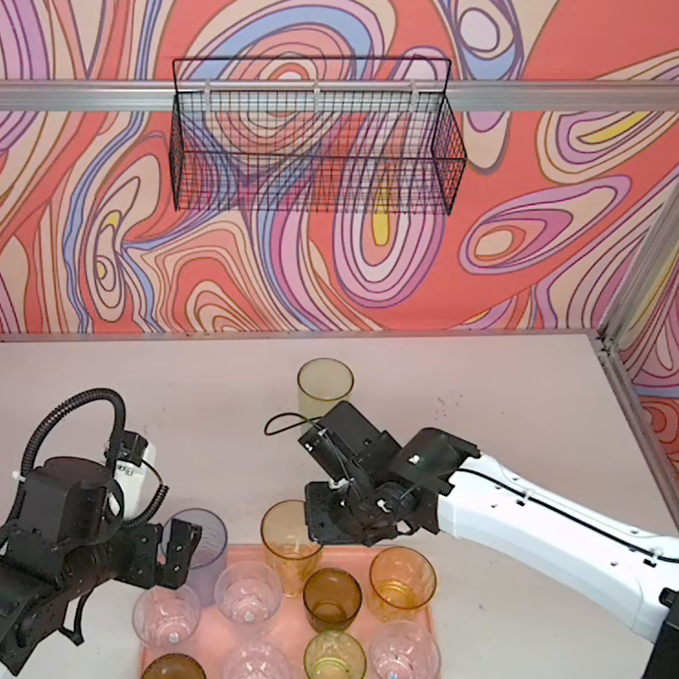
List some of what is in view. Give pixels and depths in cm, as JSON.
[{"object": "clear cup", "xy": [404, 657], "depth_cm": 85.4}, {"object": "tall pale blue cup", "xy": [202, 579], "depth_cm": 84.9}, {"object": "clear cup", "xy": [167, 619], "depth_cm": 88.4}, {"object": "short bright green cup", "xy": [335, 662], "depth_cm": 85.1}, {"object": "short yellow cup", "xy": [401, 581], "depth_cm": 92.1}, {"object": "pink plastic tray", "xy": [267, 672], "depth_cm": 83.1}]
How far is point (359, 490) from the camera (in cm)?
65.9
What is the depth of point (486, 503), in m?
0.535
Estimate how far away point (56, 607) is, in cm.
52.4
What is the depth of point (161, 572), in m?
0.665
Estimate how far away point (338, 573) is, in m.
0.855
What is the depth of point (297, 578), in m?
0.858
